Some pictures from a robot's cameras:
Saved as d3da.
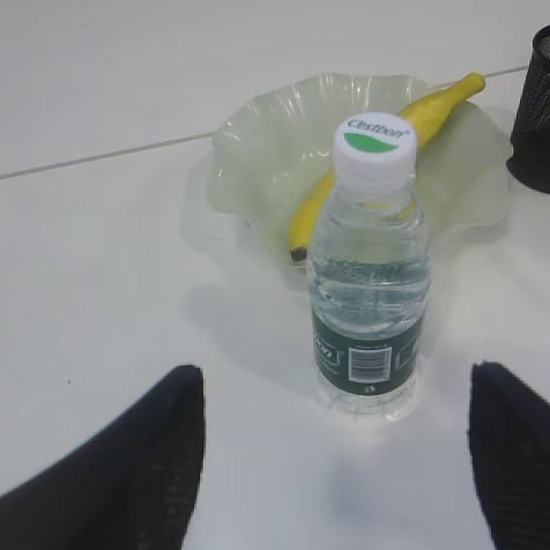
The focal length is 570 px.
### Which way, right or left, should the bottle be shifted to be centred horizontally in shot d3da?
Left

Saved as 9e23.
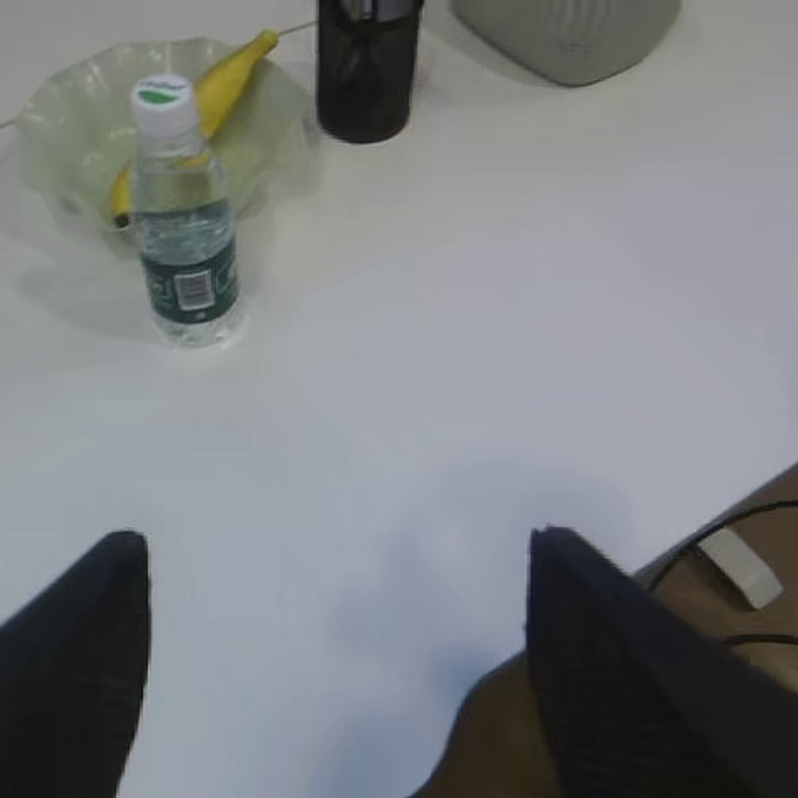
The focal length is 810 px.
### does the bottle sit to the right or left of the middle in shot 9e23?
Left

